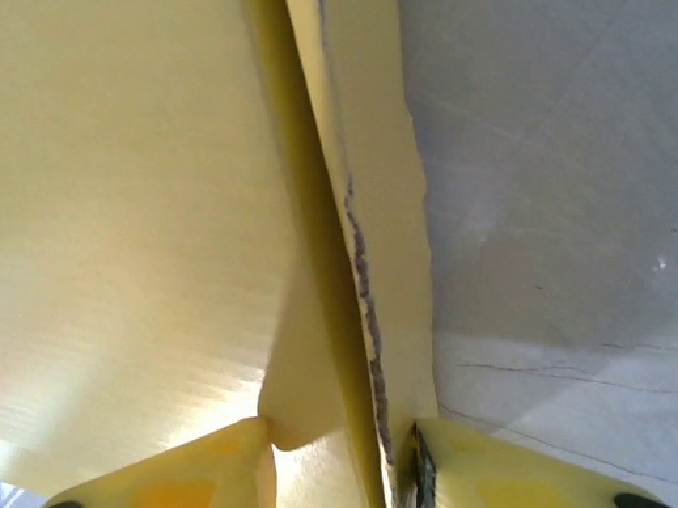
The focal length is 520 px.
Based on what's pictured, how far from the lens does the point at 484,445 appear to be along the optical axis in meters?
0.078

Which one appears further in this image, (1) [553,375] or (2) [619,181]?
(1) [553,375]

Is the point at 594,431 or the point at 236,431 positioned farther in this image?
the point at 594,431

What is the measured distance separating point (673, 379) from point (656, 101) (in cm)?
5.1

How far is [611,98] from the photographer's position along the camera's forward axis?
7.0cm

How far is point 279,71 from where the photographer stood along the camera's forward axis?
0.072 m

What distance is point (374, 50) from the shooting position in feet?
0.210

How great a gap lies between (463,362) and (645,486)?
0.152 ft

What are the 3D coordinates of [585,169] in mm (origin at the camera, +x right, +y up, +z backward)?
(37, 13, -76)

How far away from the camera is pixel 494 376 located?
0.107 meters

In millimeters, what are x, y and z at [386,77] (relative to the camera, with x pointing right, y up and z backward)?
(6, 23, -67)

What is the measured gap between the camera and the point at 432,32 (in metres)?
0.074

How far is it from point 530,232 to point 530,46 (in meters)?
0.030

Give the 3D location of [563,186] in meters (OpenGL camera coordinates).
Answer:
(0.035, 0.010, -0.079)

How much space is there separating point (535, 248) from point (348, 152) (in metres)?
0.041

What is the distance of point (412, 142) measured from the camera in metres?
0.079

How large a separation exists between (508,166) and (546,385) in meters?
0.048

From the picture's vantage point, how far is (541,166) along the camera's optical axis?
7.9 centimetres

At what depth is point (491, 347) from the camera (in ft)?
0.336
